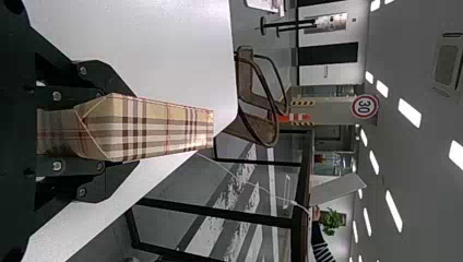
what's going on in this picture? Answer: a sideways view of a black gripper with a tan checked item over a white table, with a chair, a round 30 sign and ceiling lights in the room behind.
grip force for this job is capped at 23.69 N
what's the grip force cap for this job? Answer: the grip force cap is 23.69 N.
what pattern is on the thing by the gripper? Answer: tan plaid with dark and red lines
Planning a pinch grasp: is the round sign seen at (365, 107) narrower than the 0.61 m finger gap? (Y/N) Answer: Y
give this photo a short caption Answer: gripper holding a plaid item indoors
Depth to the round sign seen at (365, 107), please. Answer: 4.34 m
